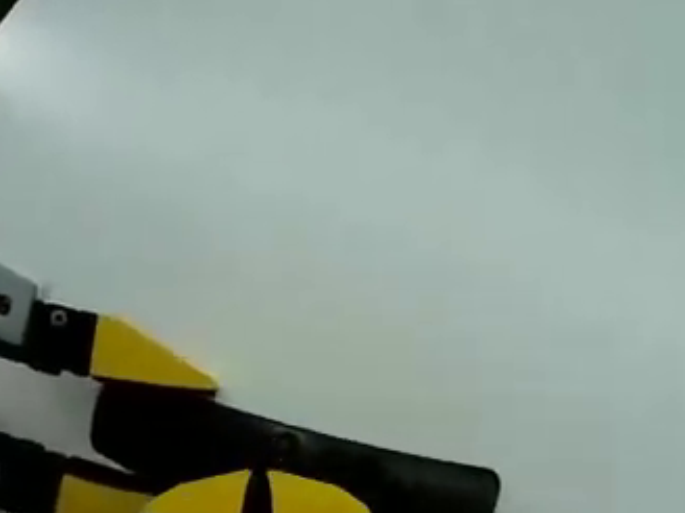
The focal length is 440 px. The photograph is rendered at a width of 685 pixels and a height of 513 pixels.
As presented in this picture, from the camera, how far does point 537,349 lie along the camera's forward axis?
0.418ft

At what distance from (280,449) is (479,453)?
0.205 feet

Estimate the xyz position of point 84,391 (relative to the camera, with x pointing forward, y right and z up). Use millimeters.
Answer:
(171, -116, -64)

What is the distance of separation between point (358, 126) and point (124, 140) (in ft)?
0.453

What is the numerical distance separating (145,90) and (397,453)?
236mm

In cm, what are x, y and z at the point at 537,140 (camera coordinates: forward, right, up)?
(14.9, 7.4, 4.2)

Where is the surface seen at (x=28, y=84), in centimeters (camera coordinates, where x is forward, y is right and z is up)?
(31.3, -28.6, 16.7)

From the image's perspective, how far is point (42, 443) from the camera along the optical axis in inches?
6.62

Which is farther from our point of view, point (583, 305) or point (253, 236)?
point (253, 236)

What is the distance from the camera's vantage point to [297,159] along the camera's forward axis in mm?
178

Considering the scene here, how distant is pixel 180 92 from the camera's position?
0.719 feet

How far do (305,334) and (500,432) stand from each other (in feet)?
0.243

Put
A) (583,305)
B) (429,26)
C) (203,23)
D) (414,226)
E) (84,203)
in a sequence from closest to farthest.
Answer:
(583,305), (414,226), (429,26), (84,203), (203,23)

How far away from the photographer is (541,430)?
0.118 meters

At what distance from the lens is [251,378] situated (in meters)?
0.152

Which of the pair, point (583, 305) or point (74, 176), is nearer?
point (583, 305)

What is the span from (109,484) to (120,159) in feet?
0.565

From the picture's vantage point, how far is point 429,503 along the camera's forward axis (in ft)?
0.376

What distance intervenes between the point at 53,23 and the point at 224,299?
41.1 centimetres

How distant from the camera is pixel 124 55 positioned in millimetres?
259

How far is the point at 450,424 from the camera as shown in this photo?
5.03 inches

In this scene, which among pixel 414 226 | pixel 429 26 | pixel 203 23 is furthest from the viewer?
pixel 203 23

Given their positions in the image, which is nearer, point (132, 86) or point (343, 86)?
point (343, 86)
